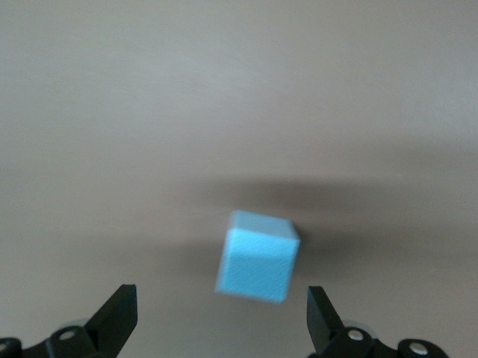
**Question:** Is the blue block near x=261, y=246 within 0.01 meters of the gripper's line of approach?
(A) No
(B) Yes
**Answer:** (A) No

